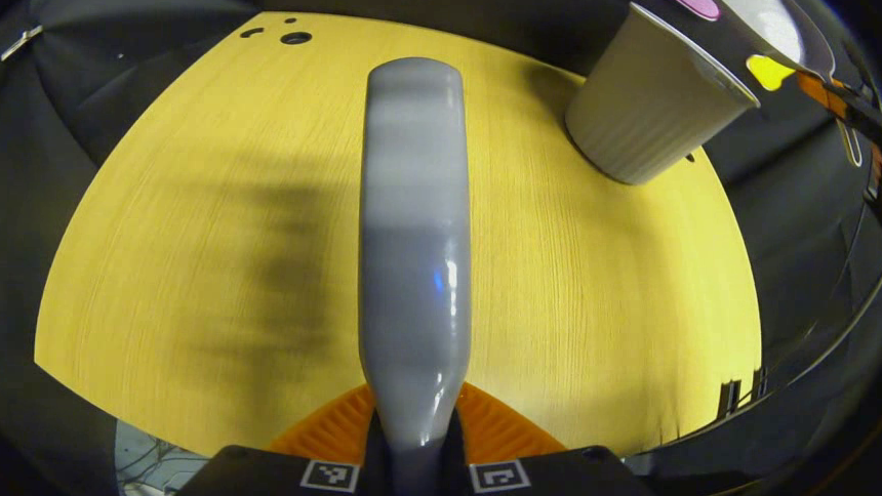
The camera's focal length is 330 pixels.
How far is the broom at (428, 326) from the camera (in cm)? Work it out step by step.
True span ≈ 3.6 cm
Edges: (359, 326), (470, 326)
Apparent span = 470 − 359 = 111 px
Distance from the camera = focal length × true span / apparent span = 330 × 3.6 / 111 = 10.7 cm
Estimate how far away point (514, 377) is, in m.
0.243
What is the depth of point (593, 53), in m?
0.425
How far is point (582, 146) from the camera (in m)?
0.376
